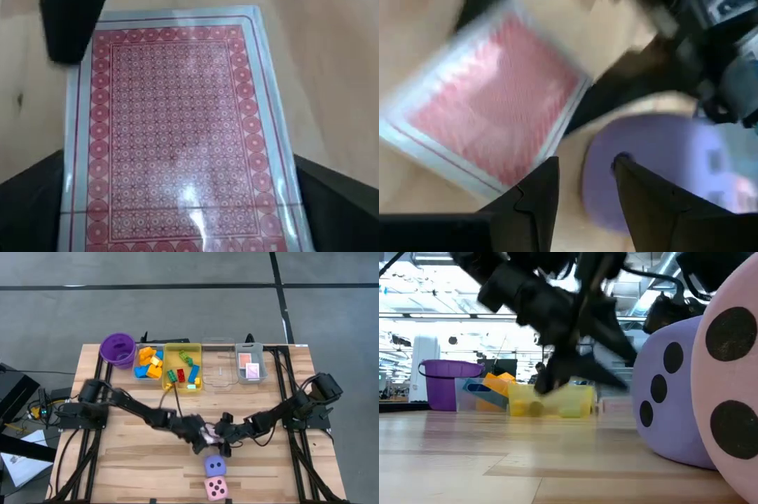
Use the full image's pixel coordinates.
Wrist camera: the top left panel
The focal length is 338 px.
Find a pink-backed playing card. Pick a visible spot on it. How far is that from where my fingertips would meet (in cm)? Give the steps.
Where the fingertips would meet: at (177, 164), depth ≈ 10.9 cm
Pink-backed playing card: at (175, 148), depth ≈ 9.3 cm
Ahead = object depth - fingertip depth = 9.3 - 10.9 = -1.6 cm
Right of the fingertips ≈ -0.2 cm
Down from the fingertips ≈ -0.7 cm
Straight-line distance = √(ahead² + right² + down²) = √((-1.6)² + (-0.2)² + (-0.7)²) = 1.8 cm
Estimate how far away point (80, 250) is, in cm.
8.2
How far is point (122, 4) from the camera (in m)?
0.165
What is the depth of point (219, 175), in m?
0.090
